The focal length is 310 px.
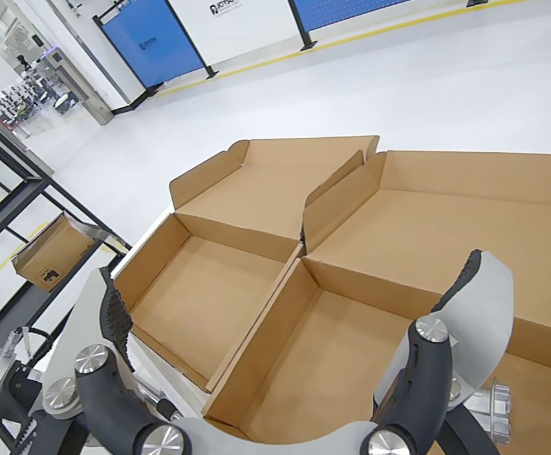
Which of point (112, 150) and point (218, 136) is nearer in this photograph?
point (218, 136)

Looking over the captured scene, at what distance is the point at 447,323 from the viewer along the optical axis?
0.257 feet

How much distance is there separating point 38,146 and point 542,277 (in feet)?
16.909

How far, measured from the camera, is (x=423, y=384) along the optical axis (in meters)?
0.067

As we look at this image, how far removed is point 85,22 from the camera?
3237 millimetres

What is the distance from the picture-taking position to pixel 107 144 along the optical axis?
12.003 feet

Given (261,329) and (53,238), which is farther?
(53,238)

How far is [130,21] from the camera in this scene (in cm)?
351.4

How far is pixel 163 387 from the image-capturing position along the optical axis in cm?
44.4

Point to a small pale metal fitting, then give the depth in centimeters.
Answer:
(497,411), 22.1 centimeters

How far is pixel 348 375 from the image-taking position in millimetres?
342

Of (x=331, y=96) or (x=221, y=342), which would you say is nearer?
(x=221, y=342)

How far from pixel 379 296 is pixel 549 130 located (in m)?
1.389

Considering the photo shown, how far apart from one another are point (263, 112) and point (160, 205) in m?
1.071

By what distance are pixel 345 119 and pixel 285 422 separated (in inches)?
72.94

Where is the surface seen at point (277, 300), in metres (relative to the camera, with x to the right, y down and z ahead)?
(-0.002, 0.084, 0.374)

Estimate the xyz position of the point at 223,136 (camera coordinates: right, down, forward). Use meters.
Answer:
(-0.434, -0.734, 2.495)

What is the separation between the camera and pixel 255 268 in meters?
0.518
